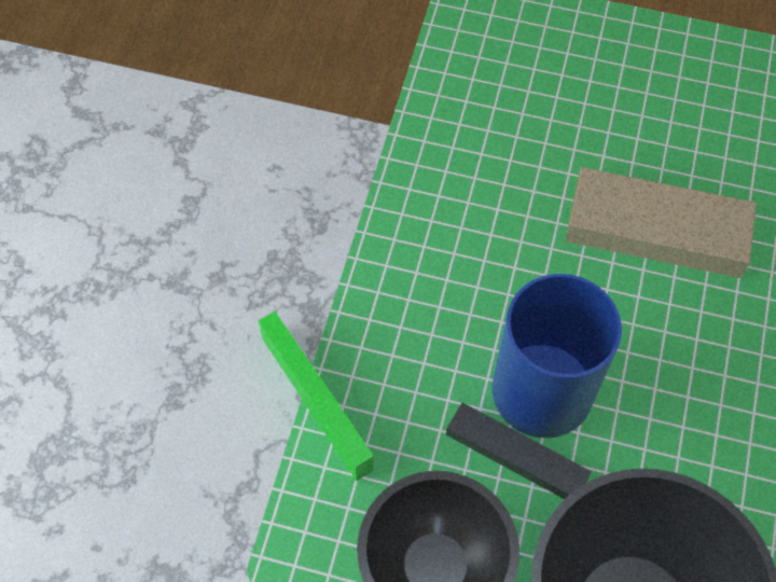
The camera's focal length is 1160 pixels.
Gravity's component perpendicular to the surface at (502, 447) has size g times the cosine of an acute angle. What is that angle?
0°

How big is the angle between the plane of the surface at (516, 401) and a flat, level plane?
90°

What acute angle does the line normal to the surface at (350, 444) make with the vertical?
1°

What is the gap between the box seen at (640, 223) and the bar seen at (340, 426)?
178 millimetres

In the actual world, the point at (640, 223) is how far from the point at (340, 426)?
221 millimetres

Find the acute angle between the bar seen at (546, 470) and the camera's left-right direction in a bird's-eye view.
30°

